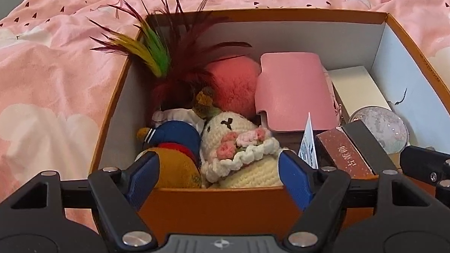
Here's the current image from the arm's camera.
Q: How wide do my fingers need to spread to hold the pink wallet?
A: 3.2 inches
